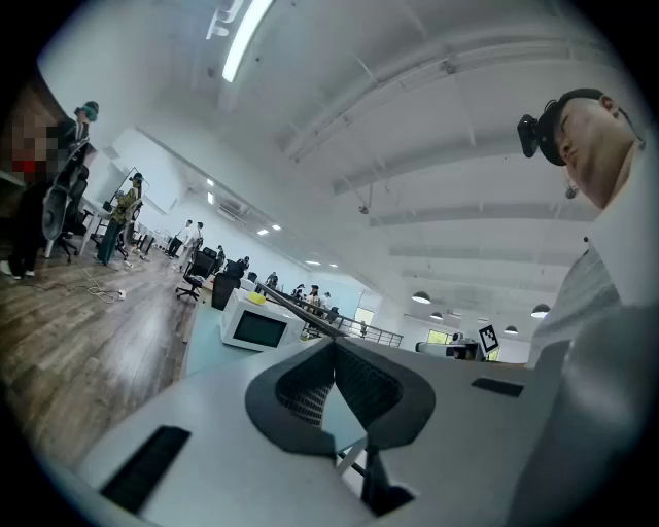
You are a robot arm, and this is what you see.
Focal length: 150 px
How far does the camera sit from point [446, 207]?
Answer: 8.9 feet
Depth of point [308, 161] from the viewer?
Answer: 9.1 feet
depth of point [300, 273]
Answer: 18.7 feet
